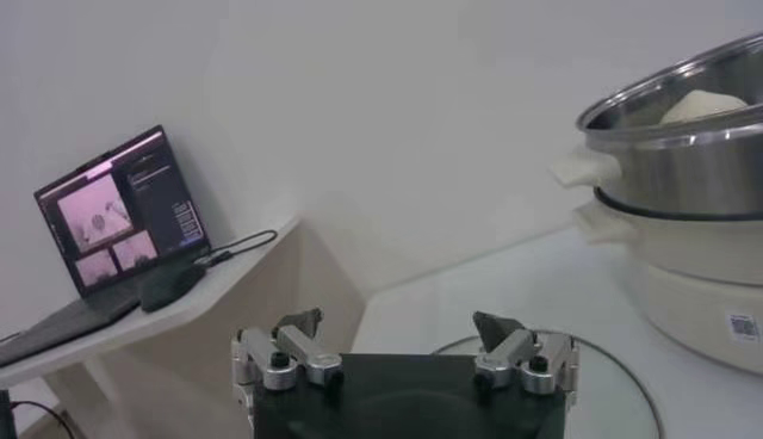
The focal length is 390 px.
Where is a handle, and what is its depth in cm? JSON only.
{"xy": [589, 168], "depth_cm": 33.5}
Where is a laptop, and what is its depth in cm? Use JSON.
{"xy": [121, 212], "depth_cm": 76.3}
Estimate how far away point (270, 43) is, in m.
0.656
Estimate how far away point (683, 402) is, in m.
0.321
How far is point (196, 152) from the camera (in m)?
0.733
